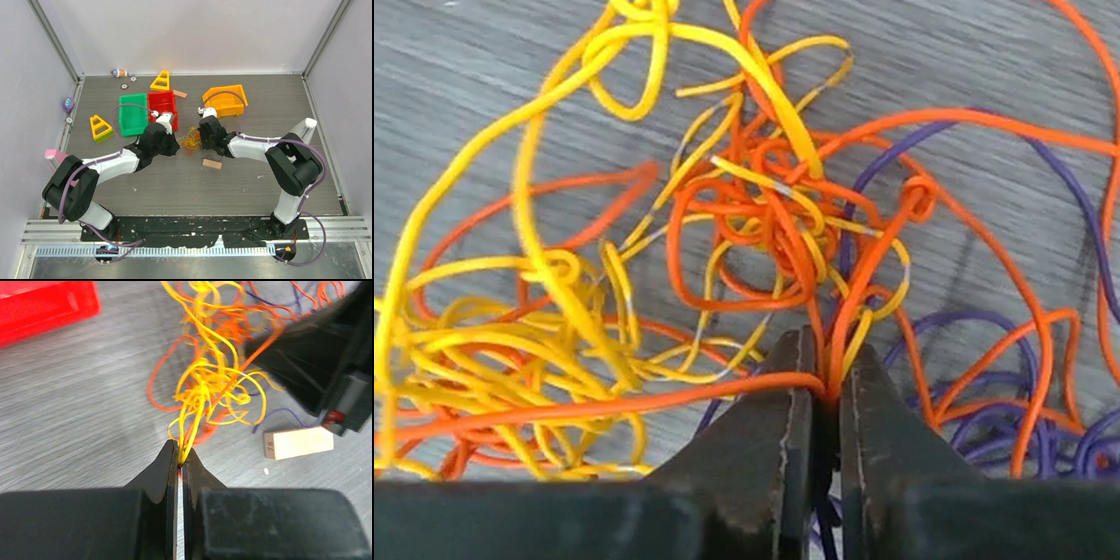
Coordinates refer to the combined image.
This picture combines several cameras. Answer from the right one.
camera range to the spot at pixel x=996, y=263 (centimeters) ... 15.8
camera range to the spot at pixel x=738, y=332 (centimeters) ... 16.8
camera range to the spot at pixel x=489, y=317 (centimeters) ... 18.0
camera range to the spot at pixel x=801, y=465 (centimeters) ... 8.6
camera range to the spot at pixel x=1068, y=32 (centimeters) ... 15.0
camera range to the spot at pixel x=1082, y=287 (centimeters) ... 15.5
